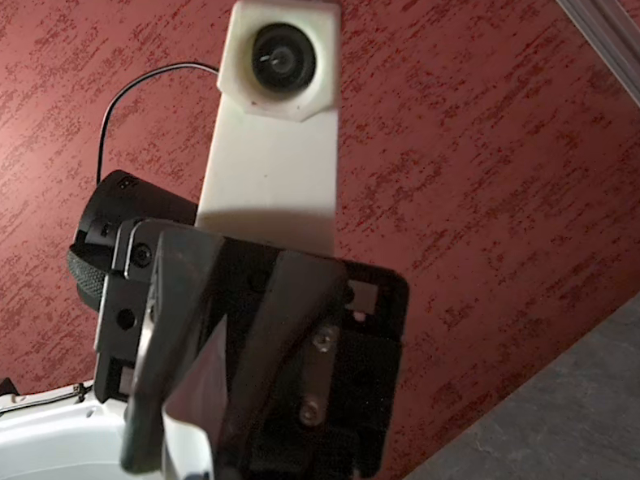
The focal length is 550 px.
the point at (418, 362) distance to camera - 801mm
the point at (15, 299) camera range - 705mm
camera depth of the point at (576, 28) - 747mm
camera range to the point at (466, 65) - 736mm
the point at (120, 140) depth beyond the point at (116, 281) - 492mm
